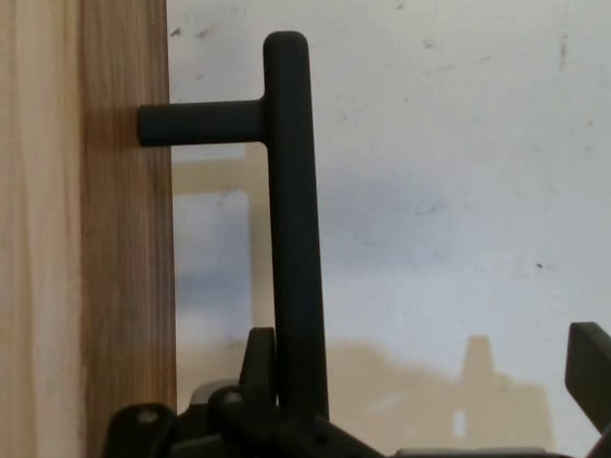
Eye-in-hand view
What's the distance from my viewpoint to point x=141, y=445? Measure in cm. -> 11.0 centimeters.
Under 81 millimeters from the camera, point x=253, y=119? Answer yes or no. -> No.
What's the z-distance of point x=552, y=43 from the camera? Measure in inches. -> 11.1 inches.
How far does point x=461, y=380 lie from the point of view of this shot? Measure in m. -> 0.261 meters.
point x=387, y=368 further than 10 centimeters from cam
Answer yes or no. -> Yes.
